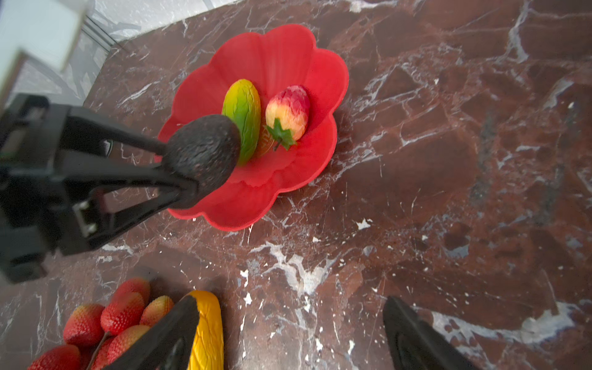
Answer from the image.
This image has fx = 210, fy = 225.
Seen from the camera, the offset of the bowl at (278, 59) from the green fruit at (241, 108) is 4 centimetres to the right, 7 centimetres up and 2 centimetres forward.
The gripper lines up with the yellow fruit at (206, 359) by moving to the left.
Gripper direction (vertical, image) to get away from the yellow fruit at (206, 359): up.
